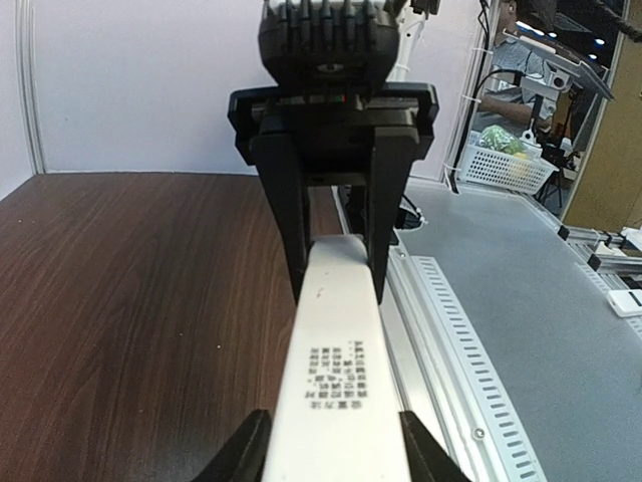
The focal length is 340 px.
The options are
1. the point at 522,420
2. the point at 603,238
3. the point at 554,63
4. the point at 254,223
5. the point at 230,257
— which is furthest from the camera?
the point at 603,238

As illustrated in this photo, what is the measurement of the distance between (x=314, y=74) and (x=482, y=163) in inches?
31.57

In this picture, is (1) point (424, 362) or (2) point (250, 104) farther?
(1) point (424, 362)

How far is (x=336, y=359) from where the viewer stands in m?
0.087

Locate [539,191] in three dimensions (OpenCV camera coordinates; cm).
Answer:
(62.4, -17.7, 86.4)

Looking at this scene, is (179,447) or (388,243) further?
(179,447)

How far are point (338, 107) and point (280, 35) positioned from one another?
0.254ft

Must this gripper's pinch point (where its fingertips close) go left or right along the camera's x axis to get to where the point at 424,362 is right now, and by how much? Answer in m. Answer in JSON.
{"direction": "right", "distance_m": 0.096}

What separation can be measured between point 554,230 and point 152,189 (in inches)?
33.77

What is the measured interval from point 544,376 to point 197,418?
0.360 m

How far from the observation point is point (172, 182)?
60.1cm

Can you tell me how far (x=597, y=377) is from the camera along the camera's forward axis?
311 mm

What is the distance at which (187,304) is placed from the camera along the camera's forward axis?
0.344m

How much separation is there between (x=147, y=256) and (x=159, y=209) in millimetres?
135

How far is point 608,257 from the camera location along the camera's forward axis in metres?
0.544

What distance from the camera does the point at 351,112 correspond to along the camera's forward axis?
0.464ft

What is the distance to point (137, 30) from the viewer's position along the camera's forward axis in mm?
515

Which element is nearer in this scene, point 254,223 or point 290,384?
point 290,384

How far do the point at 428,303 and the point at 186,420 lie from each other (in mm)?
300

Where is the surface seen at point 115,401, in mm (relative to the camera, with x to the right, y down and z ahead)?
(-184, 129, 231)

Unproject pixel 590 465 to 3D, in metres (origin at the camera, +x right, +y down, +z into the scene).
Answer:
(0.253, 0.208, 0.214)

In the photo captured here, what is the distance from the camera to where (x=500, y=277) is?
47.0 cm

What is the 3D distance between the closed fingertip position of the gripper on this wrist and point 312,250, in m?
0.085

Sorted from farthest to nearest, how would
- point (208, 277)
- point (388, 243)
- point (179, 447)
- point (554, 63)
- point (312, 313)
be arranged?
point (554, 63) > point (208, 277) > point (179, 447) > point (388, 243) > point (312, 313)

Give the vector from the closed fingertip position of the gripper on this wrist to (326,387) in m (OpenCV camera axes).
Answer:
(-0.002, -0.020, -0.015)

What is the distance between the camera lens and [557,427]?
256 millimetres

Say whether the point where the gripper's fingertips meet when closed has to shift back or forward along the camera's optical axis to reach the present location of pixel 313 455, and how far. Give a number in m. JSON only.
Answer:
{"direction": "back", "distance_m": 0.034}
